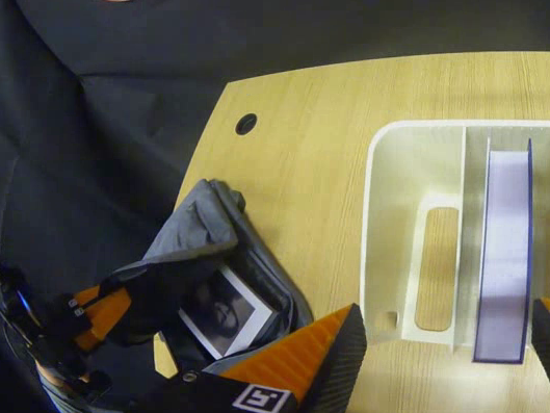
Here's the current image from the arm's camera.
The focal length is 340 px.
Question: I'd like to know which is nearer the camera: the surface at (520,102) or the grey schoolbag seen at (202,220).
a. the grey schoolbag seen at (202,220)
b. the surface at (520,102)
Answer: b. the surface at (520,102)

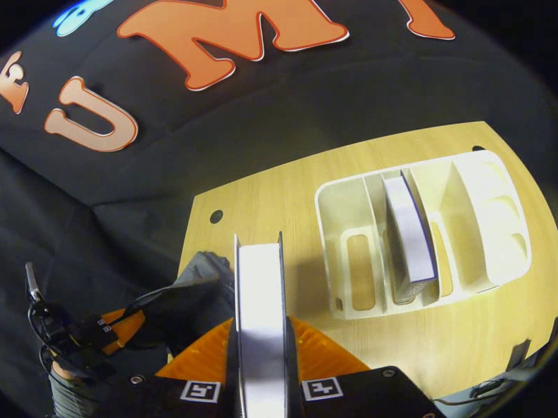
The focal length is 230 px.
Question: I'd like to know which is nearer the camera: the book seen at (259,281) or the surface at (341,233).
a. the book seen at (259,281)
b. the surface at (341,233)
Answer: a. the book seen at (259,281)

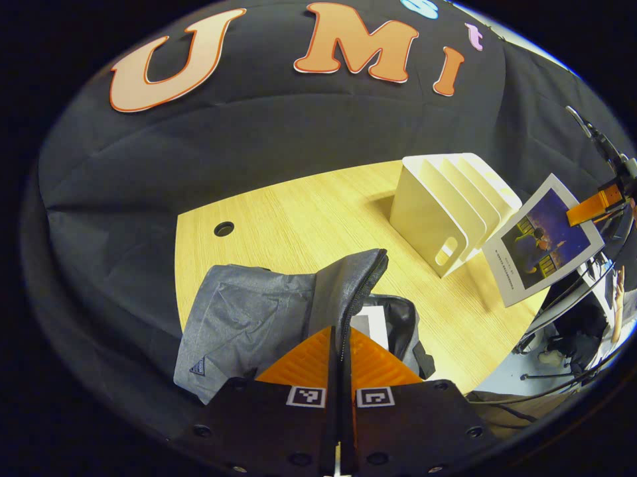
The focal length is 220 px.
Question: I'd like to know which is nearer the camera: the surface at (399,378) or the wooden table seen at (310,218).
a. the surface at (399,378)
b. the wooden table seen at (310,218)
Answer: a. the surface at (399,378)

